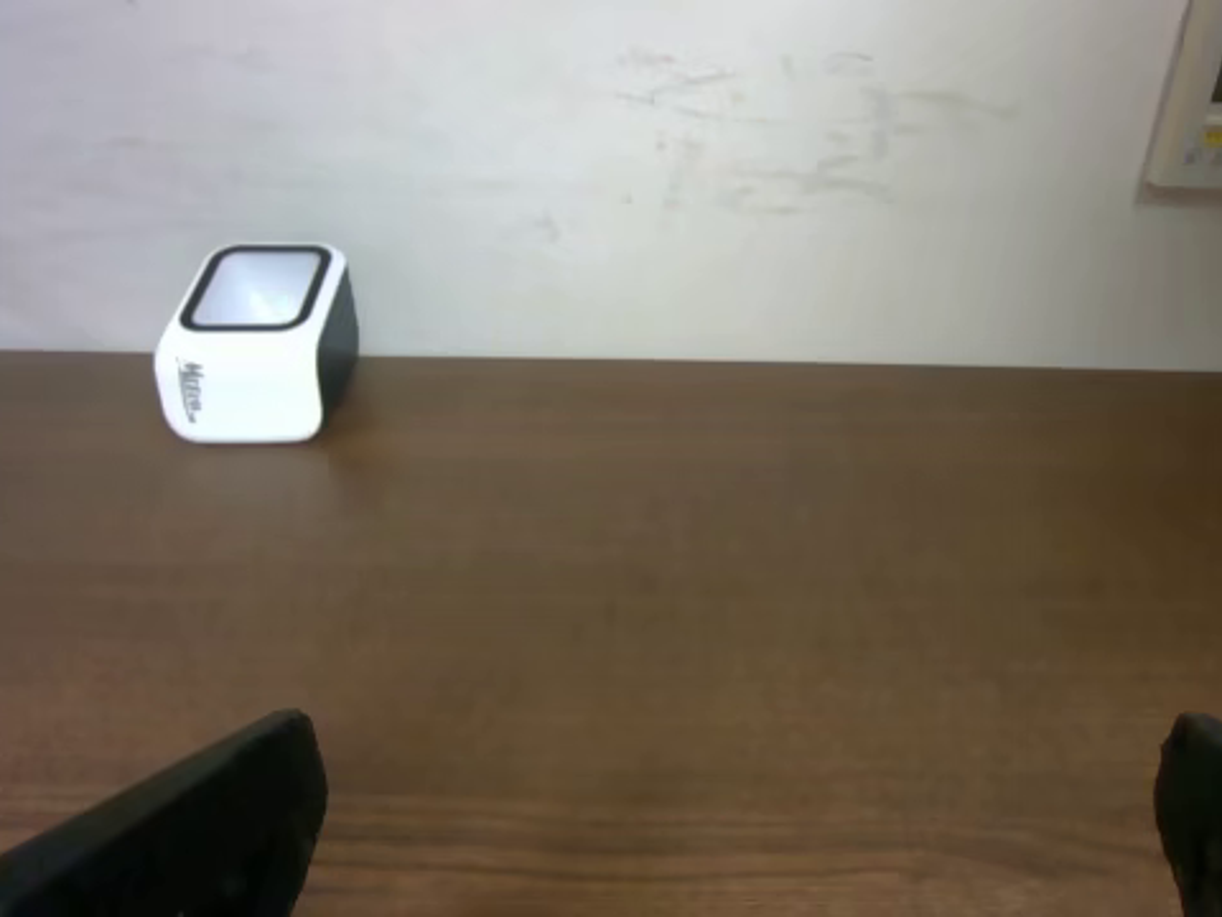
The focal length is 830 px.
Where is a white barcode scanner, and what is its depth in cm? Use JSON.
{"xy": [258, 345], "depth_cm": 47.3}
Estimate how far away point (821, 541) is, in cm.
43.3
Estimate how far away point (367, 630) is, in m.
0.36
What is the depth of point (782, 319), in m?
0.62
